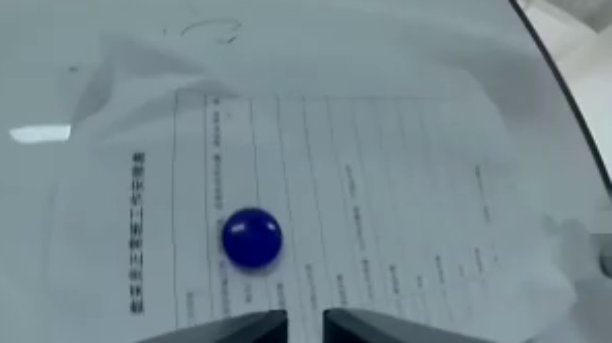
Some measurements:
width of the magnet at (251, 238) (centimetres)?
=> 3.2 centimetres
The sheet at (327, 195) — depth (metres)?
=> 0.179 metres
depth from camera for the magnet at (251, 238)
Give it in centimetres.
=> 15.2 centimetres
